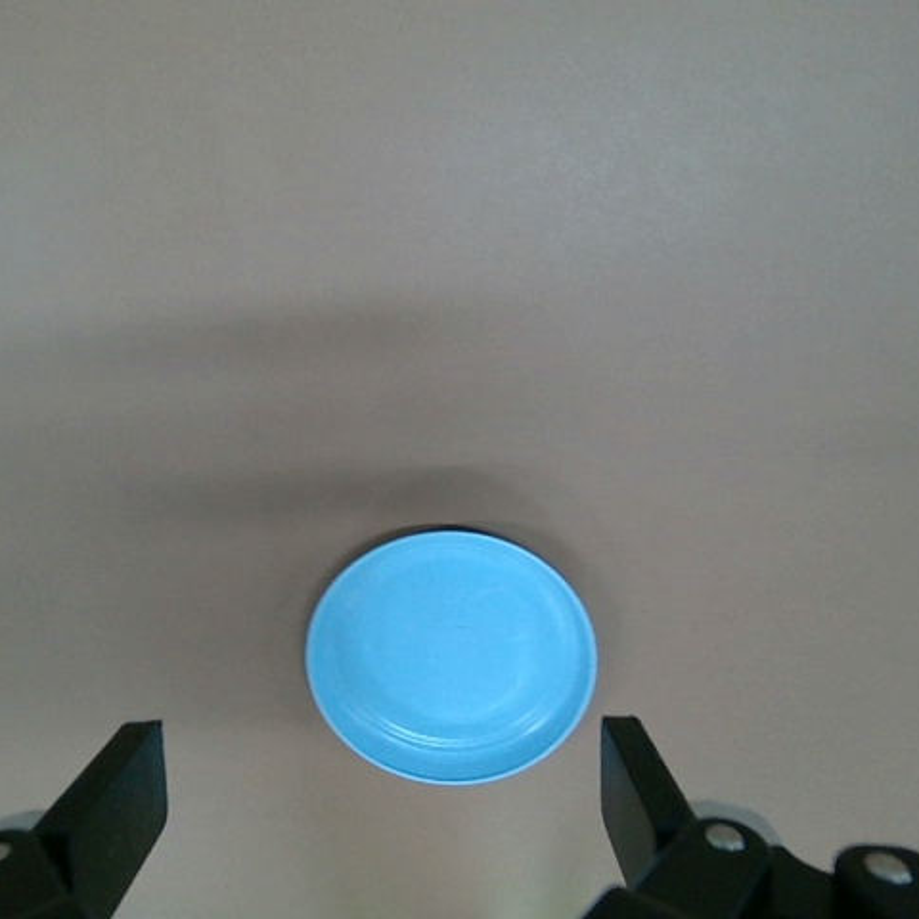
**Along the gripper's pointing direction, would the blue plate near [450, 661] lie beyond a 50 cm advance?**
no

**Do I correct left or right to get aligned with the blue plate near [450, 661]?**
right

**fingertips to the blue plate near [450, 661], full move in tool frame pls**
2.8 cm to the right, 12.5 cm down, 35.5 cm forward

